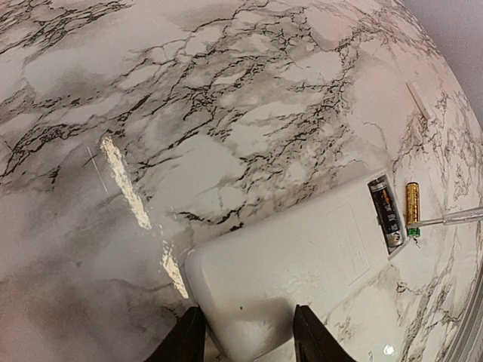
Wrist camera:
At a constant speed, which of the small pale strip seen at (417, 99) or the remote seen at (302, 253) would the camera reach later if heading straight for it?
The small pale strip.
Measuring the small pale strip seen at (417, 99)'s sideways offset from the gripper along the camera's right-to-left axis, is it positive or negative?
Negative.
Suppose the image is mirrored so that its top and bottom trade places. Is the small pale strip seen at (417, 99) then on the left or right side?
Right.
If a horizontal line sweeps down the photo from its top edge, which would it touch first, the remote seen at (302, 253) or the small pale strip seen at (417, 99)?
The small pale strip.
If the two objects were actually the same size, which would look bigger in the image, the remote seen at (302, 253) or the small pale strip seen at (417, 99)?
The remote.
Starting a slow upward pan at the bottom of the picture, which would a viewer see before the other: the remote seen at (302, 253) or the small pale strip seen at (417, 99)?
The remote.
